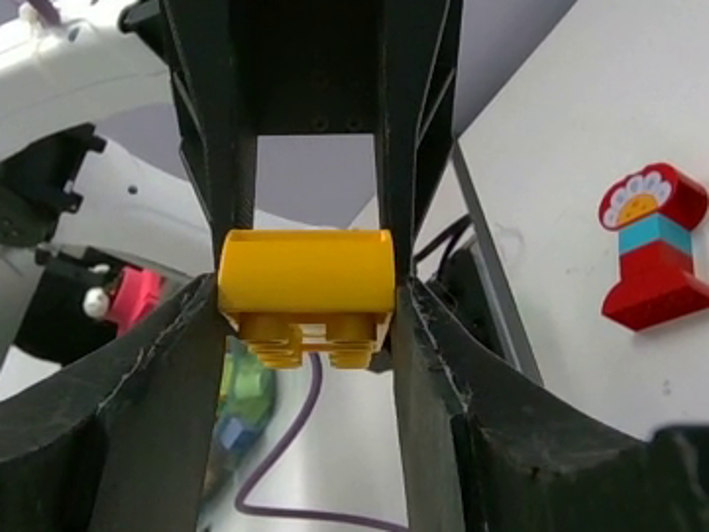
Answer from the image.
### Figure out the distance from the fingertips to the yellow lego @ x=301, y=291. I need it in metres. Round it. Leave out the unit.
0.01

